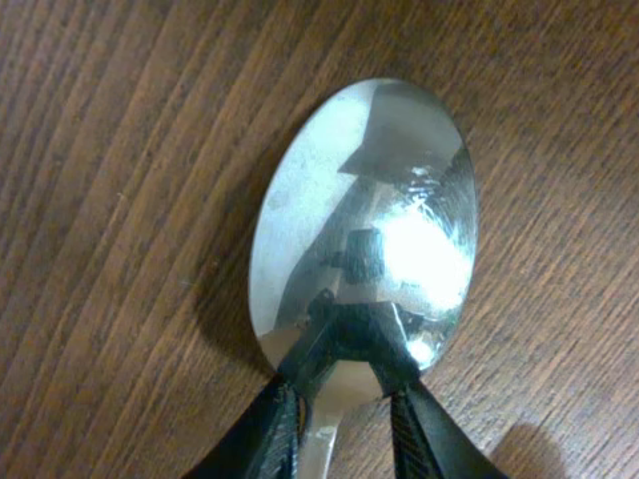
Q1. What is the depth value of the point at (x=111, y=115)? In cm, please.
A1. Around 9.5 centimetres

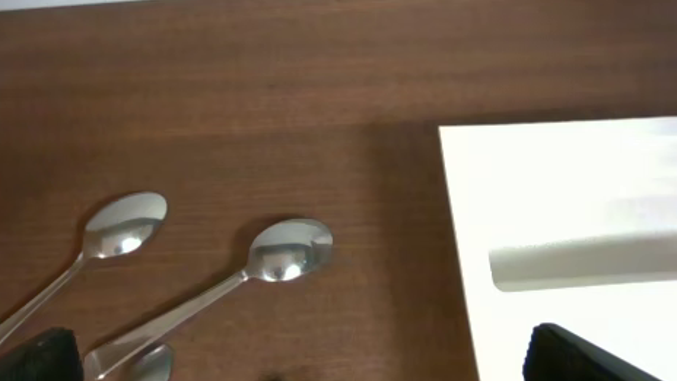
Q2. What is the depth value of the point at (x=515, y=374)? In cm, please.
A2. Around 31.3 centimetres

